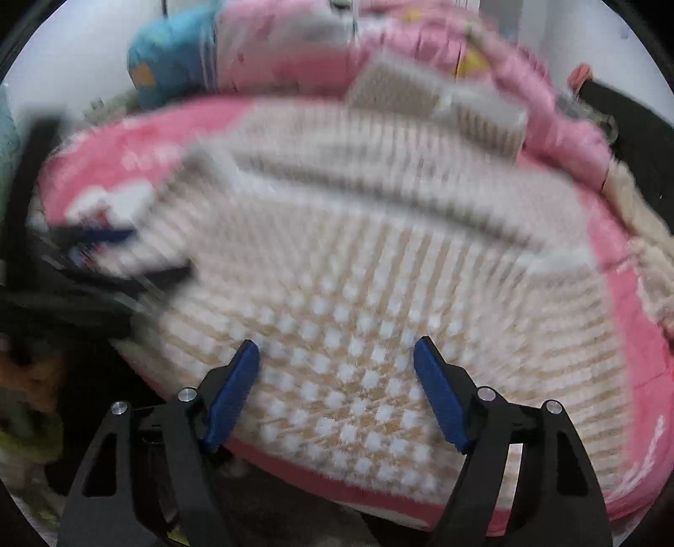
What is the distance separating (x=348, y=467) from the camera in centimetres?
9.9

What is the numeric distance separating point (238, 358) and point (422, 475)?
0.339 feet

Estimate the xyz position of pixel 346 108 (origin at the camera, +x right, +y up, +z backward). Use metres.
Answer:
(0.017, 0.249, -0.317)

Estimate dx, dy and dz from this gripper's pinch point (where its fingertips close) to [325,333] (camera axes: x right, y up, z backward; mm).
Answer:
(-6, 9, -5)

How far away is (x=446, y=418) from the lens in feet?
0.260

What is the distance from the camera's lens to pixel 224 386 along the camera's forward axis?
8.0 centimetres

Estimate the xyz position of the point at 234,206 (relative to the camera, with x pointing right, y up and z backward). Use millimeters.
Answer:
(-79, 58, -189)

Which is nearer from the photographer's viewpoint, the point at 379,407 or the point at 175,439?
the point at 175,439

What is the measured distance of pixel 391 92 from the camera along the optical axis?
0.887ft

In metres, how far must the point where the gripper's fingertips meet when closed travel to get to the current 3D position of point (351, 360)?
0.009

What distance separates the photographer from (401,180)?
0.191 m

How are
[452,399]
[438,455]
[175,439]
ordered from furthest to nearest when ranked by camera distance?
1. [438,455]
2. [452,399]
3. [175,439]

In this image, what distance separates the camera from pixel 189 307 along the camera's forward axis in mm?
139

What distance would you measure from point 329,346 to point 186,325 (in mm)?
83

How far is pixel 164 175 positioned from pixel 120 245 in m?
0.136

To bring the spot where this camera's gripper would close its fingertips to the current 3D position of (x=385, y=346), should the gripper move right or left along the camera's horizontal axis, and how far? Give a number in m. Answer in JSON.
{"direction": "right", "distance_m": 0.026}

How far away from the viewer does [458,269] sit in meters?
0.154

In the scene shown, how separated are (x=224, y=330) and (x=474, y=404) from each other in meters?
0.124

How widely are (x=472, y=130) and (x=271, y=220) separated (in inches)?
10.30

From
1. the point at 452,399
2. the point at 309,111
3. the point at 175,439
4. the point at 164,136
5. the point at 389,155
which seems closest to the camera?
the point at 175,439

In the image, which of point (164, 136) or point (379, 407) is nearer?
point (379, 407)

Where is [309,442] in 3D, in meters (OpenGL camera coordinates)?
(-0.012, -0.076, -0.104)

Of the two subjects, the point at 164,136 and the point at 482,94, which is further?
the point at 164,136

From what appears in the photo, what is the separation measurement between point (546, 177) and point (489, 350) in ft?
0.879

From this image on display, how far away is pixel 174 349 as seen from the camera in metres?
0.124

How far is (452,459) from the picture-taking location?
0.098 m

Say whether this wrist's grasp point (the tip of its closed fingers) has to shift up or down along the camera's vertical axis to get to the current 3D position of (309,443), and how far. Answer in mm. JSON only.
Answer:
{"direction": "down", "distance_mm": 40}
